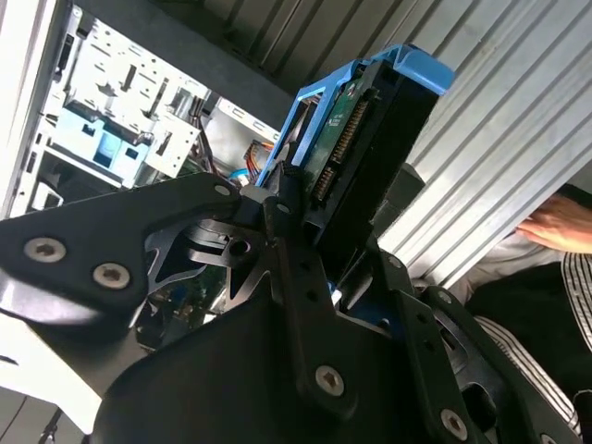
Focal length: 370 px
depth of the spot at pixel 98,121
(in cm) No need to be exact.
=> 34 centimeters
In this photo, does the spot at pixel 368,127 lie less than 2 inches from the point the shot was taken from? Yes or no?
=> no
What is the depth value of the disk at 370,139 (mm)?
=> 110 millimeters
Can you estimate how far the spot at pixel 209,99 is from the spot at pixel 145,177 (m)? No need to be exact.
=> 0.13 meters
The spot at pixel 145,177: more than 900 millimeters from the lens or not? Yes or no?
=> no
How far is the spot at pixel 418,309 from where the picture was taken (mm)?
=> 96 millimeters
